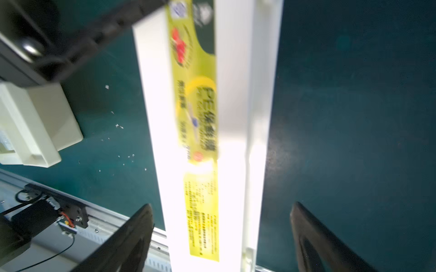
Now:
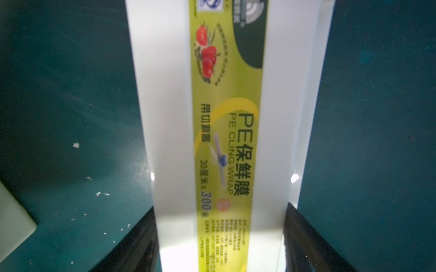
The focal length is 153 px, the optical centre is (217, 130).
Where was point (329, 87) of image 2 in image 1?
[302, 70]
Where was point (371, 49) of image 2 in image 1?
[352, 35]
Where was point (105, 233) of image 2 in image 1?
[119, 156]
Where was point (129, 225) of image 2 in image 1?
[133, 155]
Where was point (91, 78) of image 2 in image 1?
[118, 40]
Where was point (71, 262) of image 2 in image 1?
[99, 170]
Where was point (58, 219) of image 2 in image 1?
[94, 137]
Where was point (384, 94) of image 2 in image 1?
[364, 85]
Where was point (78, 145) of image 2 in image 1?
[108, 87]
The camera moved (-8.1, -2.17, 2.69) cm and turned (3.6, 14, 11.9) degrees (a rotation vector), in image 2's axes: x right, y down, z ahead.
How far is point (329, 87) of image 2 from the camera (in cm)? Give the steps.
Match in image 1: (302, 70)
Lens distortion: small
Without the rotation = (302, 70) rotated by (-3.6, -14, -11.9) degrees = (246, 75)
Shift in x = 246 - 329 = -83 px
Pixels from centre = 246 - 217 = 29 px
Depth = (focal length * move right - pixels from centre * move ahead) / shift = (153 * (-8.1) - 29 * 2.69) / (-83) = (-1239.3 - 78.01) / (-83) = -1317.31 / (-83) = 15.9 cm
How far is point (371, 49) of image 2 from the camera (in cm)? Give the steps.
Match in image 1: (352, 35)
Lens distortion: small, but non-square pixels can throw off triangulation
Depth ≈ 15.0 cm
